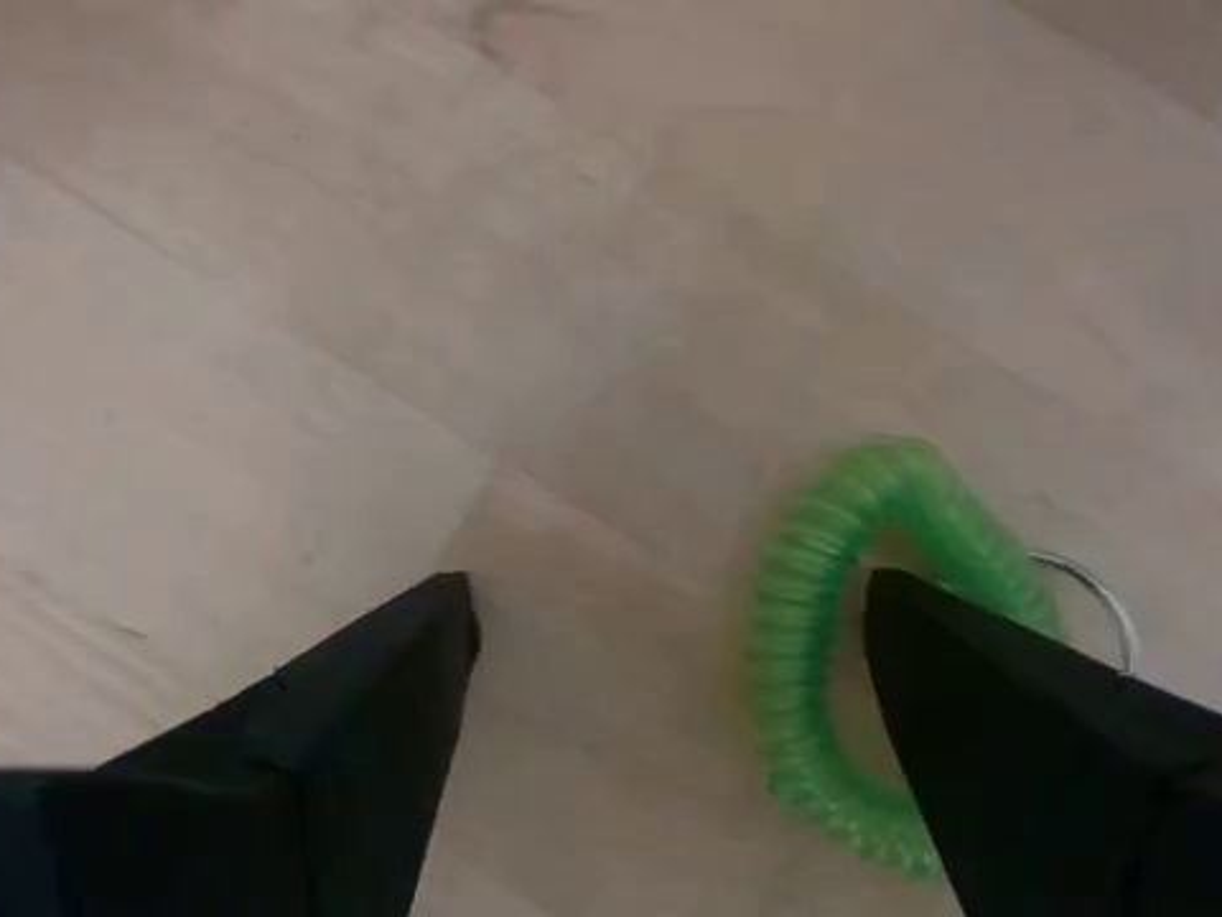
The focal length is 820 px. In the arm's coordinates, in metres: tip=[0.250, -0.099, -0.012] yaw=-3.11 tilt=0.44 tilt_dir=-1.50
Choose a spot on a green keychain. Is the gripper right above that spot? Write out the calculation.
Green keychain: at (795, 612)
Spot straight below the gripper: (657, 603)
Offset right in the picture ≈ 0.017 m
Offset up in the picture ≈ -0.002 m
Picture right, in the arm's axes = (cos(yaw), sin(yaw)) = (cos(-3.11), sin(-3.11)) = (-1.000, -0.032)
Picture up, in the arm's axes = (-sin(yaw), cos(yaw)) = (0.032, -1.000)
Move = offset right × picture right + offset up × picture up = 0.017 × (-1.000, -0.032) + (-0.002) × (0.032, -1.000) = (-0.017, 0.001) m
New position = tip + move = (0.250, -0.099) + (-0.017, 0.001) = (0.233, -0.098) m
Distance to move = √((-0.017)² + 0.001²) = 0.017 m
Lined up (within 0.02 m)? 0.017 < 0.02, so yes
